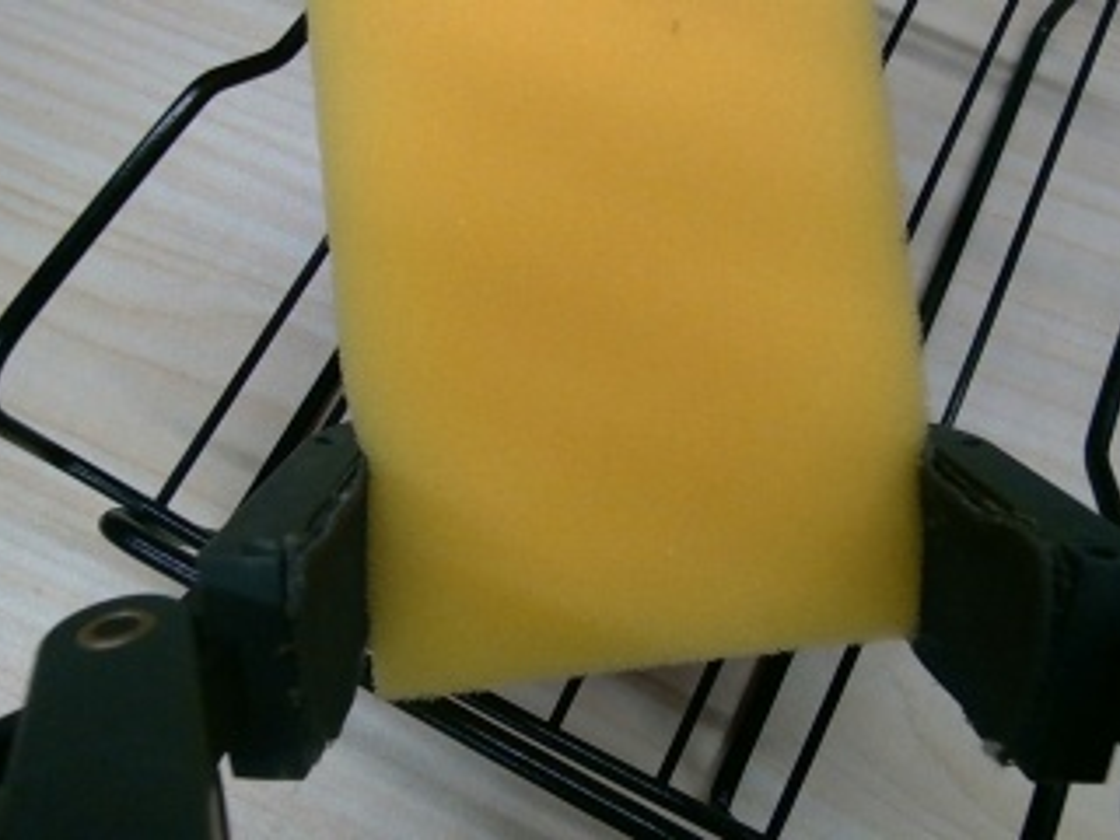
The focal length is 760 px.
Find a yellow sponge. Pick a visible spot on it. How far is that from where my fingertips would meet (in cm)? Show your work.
Where the fingertips would meet: pixel (632, 463), depth ≈ 11.2 cm
Yellow sponge: pixel (628, 313), depth ≈ 9.0 cm
Forward = object depth - fingertip depth = 9.0 - 11.2 = -2.2 cm
Right of the fingertips ≈ -0.2 cm
Down from the fingertips ≈ -1.9 cm
Distance = √(forward² + right² + down²) = √((-2.2)² + (-0.2)² + (-1.9)²) = 2.9 cm
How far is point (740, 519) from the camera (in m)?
0.089
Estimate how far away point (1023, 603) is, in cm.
7.0
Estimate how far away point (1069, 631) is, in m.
0.066
